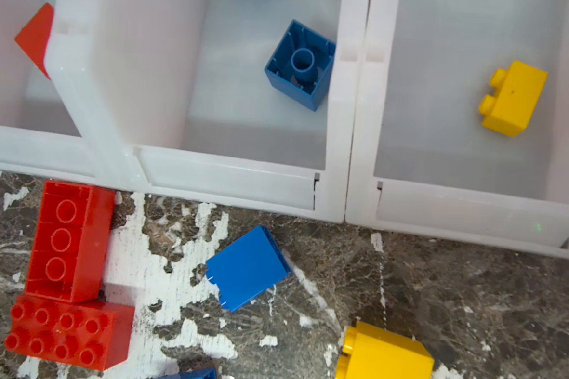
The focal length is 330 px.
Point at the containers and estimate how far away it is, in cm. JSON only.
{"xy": [228, 181], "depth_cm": 16.4}
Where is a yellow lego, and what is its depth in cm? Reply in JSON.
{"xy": [383, 373], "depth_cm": 15.8}
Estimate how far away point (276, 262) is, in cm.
18.4
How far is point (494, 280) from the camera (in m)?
0.186
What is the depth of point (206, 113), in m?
0.207
